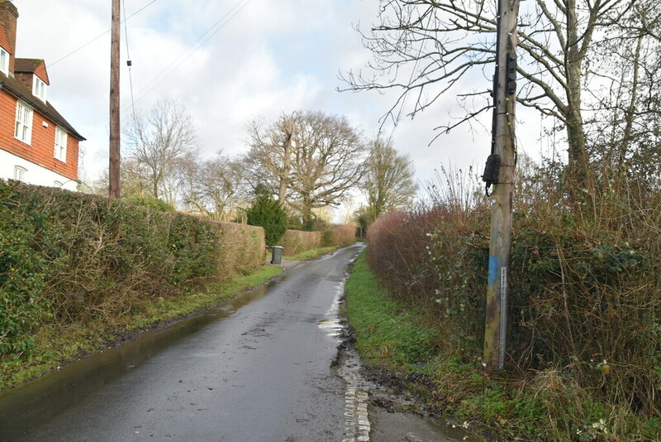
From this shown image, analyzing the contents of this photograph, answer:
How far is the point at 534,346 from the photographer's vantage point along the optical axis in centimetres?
507

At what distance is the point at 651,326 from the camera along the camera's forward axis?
3727 mm

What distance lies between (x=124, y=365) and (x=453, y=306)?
4716mm

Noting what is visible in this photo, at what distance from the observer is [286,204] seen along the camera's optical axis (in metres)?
40.3

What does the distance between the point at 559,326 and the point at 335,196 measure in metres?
38.0

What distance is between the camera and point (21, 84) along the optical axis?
22219mm

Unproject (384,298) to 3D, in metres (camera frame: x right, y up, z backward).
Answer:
(1.55, -2.22, -12.74)

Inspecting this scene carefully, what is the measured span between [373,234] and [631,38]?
1474cm

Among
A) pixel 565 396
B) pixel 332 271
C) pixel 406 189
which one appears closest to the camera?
pixel 565 396

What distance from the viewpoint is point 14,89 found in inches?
768

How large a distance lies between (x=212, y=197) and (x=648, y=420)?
39.6m

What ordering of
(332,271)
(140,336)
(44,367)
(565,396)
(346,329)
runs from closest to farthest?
1. (565,396)
2. (44,367)
3. (140,336)
4. (346,329)
5. (332,271)

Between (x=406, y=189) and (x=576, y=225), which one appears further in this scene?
(x=406, y=189)

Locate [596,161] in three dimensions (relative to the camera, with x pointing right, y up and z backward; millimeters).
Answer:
(3308, 733, -5512)

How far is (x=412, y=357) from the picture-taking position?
6.72 metres

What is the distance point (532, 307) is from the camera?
5.05 metres

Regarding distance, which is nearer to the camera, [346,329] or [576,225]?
[576,225]

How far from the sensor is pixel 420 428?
4.50 meters

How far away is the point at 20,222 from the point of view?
228 inches

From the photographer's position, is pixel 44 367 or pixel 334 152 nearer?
pixel 44 367

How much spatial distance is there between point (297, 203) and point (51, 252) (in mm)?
35013

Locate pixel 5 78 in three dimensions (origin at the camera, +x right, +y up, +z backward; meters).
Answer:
(-14.66, 6.43, -20.02)

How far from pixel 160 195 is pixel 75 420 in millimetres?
36599
